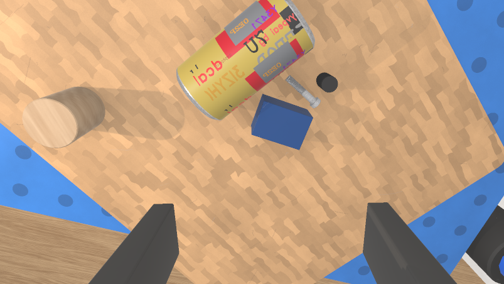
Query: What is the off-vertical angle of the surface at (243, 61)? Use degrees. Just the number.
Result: 89
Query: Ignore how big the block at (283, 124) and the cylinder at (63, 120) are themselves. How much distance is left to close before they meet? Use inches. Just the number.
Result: 6
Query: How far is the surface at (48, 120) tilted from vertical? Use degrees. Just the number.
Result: 90
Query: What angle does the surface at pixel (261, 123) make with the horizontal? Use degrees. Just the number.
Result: 0
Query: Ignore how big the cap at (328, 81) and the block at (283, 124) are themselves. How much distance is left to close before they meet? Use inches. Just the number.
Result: 1
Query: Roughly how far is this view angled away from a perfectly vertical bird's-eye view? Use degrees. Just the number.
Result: 22
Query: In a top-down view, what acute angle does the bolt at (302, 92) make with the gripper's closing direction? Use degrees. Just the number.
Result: 42
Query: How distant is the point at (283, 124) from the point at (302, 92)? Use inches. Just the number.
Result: 2
